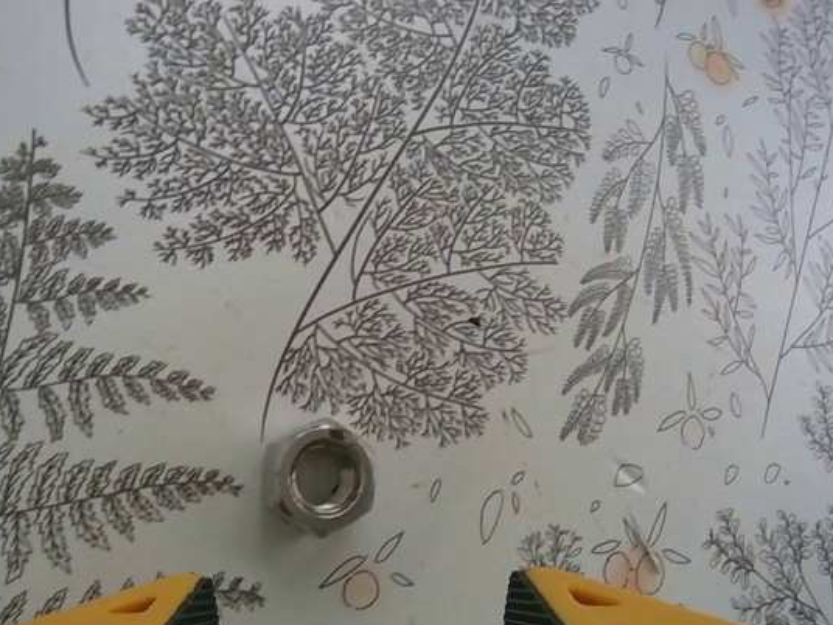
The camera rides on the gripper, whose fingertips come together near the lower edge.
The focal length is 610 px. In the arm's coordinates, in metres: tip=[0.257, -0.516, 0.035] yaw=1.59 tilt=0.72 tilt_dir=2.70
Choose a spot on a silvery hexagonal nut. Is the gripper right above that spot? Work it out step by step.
Silvery hexagonal nut: at (320, 476)
Spot straight below the gripper: (320, 583)
Offset right in the image ≈ -0.001 m
Offset up in the image ≈ 0.020 m
Image right, in the arm's axes = (cos(yaw), sin(yaw)) = (cos(1.59), sin(1.59)) = (-0.019, 1.000)
Image up, in the arm's axes = (-sin(yaw), cos(yaw)) = (-1.000, -0.019)
Move = offset right × image right + offset up × image up = -0.001 × (-0.019, 1.000) + 0.020 × (-1.000, -0.019) = (-0.020, -0.001) m
New position = tip + move = (0.257, -0.516) + (-0.020, -0.001) = (0.237, -0.517) m
Length of the move = √((-0.020)² + (-0.001)²) = 0.02002 m
Lined up (within 0.02 m)? 0.02002 ≥ 0.02, so no
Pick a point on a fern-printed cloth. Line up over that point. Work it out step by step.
Fern-printed cloth: at (605, 187)
Spot straight below the gripper: (320, 583)
Offset right in the image ≈ 0.074 m
Offset up in the image ≈ 0.091 m
Image right, in the arm's axes = (cos(yaw), sin(yaw)) = (cos(1.59), sin(1.59)) = (-0.019, 1.000)
Image up, in the arm's axes = (-sin(yaw), cos(yaw)) = (-1.000, -0.019)
Move = offset right × image right + offset up × image up = 0.074 × (-0.019, 1.000) + 0.091 × (-1.000, -0.019) = (-0.092, 0.072) m
New position = tip + move = (0.257, -0.516) + (-0.092, 0.072) = (0.165, -0.444) m
Length of the move = √((-0.092)² + 0.072²) = 0.117 m
Lined up before the move (within 0.02 m)? 0.117 ≥ 0.02, so no
